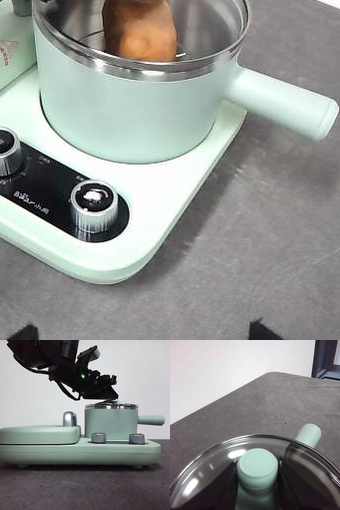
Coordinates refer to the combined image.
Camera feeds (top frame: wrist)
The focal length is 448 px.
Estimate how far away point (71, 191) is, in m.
0.334
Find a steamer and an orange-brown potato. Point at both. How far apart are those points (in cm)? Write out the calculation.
Steamer: at (134, 107), depth ≈ 31.0 cm
Orange-brown potato: at (138, 27), depth ≈ 32.3 cm
Gap across the image ≈ 6.0 cm
Depth gap = 32.3 - 31.0 = 1.3 cm
Straight-line distance = √(gap across the image² + depth gap²) = √(6.0² + 1.3²) = 6.1 cm
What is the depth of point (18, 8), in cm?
38.0
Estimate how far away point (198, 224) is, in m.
0.402
